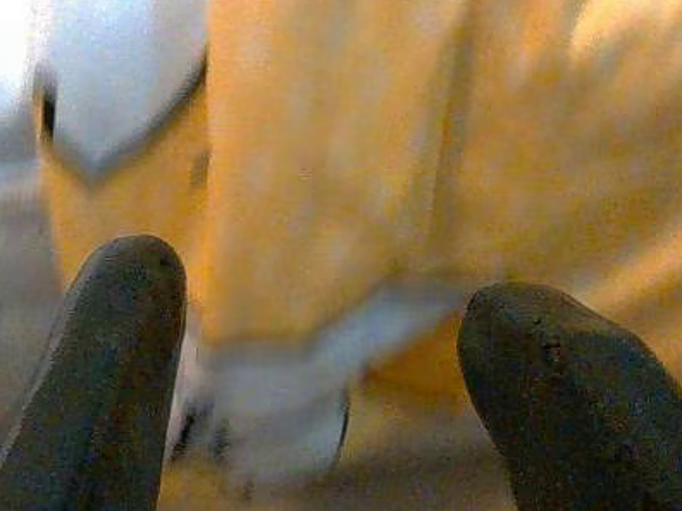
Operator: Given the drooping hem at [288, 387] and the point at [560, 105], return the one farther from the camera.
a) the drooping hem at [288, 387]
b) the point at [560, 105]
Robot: a
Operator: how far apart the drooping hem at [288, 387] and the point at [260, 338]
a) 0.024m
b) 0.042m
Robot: b
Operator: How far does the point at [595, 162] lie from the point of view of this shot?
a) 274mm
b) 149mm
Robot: a
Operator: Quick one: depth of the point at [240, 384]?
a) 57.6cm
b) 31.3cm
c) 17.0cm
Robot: b
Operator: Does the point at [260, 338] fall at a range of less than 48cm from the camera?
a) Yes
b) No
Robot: a
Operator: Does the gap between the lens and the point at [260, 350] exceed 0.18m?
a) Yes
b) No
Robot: a
